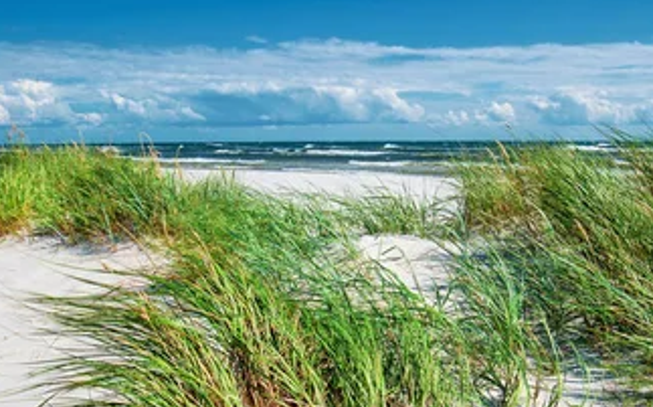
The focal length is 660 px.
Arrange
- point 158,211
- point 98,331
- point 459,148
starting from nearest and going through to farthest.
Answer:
point 98,331, point 158,211, point 459,148

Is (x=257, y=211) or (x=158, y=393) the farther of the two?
(x=257, y=211)

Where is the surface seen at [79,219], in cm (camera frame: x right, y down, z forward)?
(-230, 16, 650)

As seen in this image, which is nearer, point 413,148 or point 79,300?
point 79,300

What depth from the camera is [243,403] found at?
7.99 ft

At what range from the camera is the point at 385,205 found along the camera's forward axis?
6375mm

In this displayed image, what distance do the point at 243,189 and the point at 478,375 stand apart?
4.22 meters

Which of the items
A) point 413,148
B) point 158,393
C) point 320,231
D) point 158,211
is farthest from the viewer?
point 413,148

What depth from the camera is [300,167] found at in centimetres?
2567

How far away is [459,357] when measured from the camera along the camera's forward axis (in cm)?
288

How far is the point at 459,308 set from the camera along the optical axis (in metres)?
3.44

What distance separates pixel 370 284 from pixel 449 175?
173 inches

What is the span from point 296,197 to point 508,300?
3921 millimetres

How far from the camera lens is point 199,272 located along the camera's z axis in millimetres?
3342

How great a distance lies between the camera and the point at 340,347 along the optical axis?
2648mm

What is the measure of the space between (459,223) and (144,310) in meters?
3.40

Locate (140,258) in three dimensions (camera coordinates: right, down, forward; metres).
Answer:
(-1.59, 0.48, 5.88)

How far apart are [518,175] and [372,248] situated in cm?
149

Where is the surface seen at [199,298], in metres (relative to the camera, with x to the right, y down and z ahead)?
(-0.55, 0.42, 2.94)

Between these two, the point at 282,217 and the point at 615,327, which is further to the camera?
the point at 282,217

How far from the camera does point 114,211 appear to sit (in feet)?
20.6

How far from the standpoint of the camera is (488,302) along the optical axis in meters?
3.30

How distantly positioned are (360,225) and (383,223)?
0.72ft
